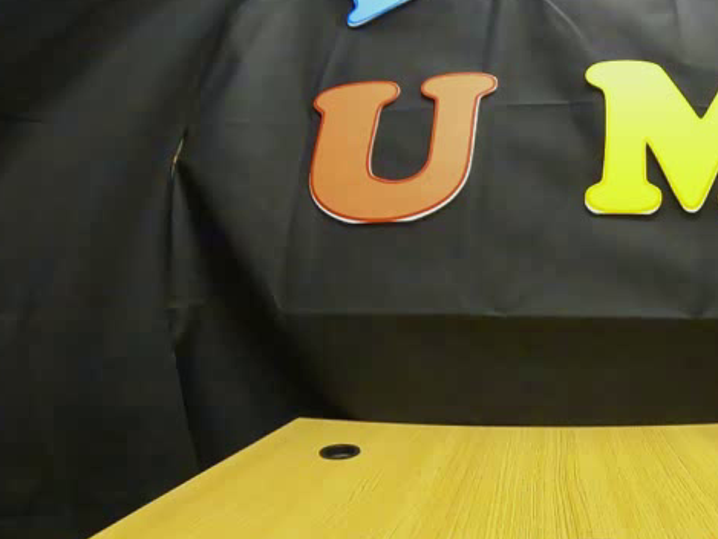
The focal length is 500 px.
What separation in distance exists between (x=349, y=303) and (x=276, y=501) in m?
0.339

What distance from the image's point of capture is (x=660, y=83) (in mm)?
604

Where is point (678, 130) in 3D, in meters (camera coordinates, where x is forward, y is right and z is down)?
(0.583, 0.433, -0.255)

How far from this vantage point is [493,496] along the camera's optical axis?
1.298 feet

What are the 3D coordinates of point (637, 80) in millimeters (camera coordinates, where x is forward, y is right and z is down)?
(616, 377, -350)

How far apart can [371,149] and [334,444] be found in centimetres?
46.6

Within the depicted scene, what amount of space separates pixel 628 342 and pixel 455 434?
27.5 centimetres

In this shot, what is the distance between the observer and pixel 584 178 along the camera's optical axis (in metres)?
0.625

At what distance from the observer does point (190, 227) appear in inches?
29.11

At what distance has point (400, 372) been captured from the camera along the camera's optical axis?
0.673 meters

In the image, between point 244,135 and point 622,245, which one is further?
point 244,135

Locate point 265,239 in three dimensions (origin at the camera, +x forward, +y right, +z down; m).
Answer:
(0.730, -0.143, -0.053)

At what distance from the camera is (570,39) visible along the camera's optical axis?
0.665 metres

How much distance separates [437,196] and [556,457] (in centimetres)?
42.5

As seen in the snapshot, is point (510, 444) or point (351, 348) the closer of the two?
point (510, 444)

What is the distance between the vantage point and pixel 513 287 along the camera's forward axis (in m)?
0.629

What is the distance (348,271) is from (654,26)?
65.7 cm

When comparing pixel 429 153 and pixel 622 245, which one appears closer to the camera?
pixel 622 245

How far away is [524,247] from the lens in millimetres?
634

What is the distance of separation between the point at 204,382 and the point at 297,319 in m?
0.183

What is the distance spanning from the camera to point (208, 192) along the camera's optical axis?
0.742 metres
